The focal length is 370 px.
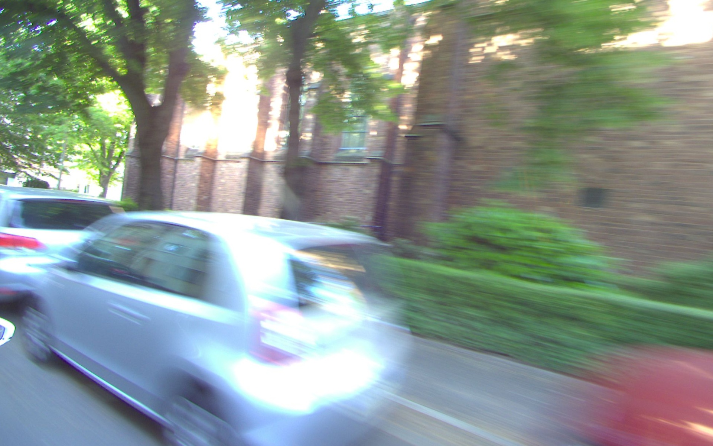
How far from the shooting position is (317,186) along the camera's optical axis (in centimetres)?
2218

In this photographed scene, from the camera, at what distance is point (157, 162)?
1152 centimetres

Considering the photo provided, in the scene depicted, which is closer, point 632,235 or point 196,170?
point 632,235

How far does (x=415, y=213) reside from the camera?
12.3m

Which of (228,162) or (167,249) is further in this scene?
(228,162)

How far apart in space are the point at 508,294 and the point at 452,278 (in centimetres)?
78

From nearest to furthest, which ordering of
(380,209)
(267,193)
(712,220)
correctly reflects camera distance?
(712,220)
(380,209)
(267,193)

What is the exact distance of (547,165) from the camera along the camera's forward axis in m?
6.90

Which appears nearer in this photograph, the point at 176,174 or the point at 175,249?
the point at 175,249

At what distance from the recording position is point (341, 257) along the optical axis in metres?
2.48

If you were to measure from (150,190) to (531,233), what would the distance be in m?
10.9

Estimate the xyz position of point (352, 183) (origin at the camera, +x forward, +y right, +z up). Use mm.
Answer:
(20933, -343, 2738)

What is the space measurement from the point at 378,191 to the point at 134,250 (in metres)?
16.5

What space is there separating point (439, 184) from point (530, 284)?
26.2 feet

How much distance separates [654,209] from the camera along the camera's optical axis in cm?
1002

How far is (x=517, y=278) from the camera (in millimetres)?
5136

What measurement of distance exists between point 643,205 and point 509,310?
831 cm

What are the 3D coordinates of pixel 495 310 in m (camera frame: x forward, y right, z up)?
(4.69, 1.76, -0.96)

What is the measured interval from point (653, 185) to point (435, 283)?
28.8 feet

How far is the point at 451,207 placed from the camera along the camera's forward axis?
12.9 meters

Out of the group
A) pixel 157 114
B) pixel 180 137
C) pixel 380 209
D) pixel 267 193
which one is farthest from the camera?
pixel 180 137

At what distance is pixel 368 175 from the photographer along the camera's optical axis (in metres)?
19.0

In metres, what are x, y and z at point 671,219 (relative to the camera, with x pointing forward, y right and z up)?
(9.85, 8.43, 0.36)
